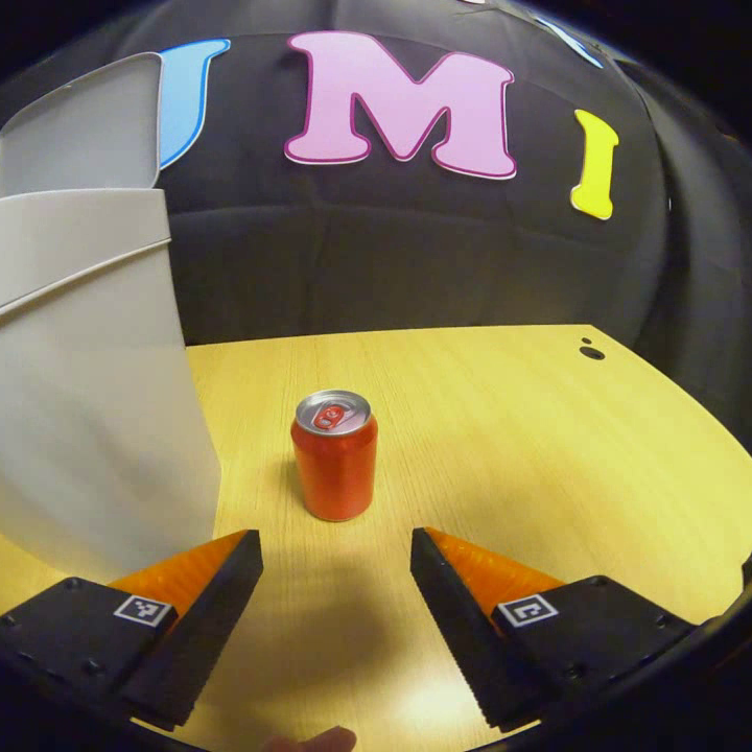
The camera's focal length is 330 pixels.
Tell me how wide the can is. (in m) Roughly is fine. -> 0.06
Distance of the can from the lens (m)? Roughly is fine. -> 0.23
